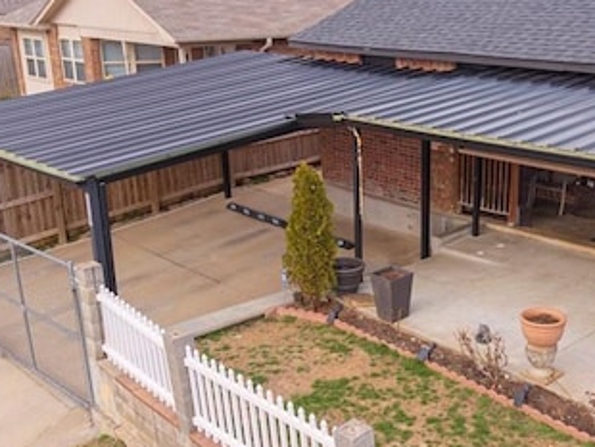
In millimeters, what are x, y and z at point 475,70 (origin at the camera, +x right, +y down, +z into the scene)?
(2999, -2592, 12935)

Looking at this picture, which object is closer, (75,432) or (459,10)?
(75,432)

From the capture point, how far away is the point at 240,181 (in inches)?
715

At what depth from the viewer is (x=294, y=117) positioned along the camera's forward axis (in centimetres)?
1119

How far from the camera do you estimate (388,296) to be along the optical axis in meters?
9.69

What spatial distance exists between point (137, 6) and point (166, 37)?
4.17ft

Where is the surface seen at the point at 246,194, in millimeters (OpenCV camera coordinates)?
(-1073, -619, 17383)

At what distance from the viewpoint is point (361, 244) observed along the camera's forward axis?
1240 cm

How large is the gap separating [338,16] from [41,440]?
10.7 meters

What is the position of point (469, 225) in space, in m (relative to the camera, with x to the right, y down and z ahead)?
(3.04, 0.03, 13.45)

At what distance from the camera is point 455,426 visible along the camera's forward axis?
7.39m

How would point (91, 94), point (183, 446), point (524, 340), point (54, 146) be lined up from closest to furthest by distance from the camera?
point (183, 446) → point (524, 340) → point (54, 146) → point (91, 94)

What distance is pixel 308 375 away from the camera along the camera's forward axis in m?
8.74

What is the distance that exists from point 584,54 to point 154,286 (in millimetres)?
7477

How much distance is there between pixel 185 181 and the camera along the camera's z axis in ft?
55.8

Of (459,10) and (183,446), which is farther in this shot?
(459,10)

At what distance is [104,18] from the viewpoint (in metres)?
21.9

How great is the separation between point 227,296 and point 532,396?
5.45 m

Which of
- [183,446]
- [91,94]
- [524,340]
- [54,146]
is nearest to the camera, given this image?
[183,446]

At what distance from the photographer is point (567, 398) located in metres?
7.64

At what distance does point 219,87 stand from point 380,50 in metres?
2.99

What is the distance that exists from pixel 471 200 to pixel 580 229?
2007 millimetres

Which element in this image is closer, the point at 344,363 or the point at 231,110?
the point at 344,363
